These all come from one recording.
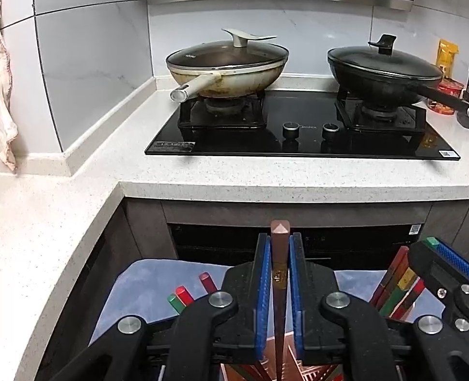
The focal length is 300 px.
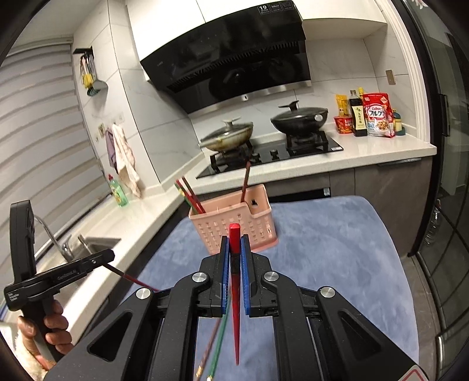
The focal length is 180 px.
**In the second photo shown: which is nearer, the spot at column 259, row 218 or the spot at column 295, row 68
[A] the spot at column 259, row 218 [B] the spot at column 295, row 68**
A

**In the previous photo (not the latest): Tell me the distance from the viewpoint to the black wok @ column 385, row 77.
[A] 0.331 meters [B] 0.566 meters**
B

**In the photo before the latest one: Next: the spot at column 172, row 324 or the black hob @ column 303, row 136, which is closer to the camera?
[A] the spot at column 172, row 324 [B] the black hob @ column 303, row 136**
A

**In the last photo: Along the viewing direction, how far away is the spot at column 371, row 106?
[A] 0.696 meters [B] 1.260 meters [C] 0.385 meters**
A

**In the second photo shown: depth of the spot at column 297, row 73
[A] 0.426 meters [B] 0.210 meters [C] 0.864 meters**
C

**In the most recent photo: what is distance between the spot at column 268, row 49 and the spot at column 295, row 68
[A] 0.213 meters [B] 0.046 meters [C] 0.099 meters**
A

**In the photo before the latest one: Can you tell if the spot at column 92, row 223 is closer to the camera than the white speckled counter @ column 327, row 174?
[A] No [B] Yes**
B

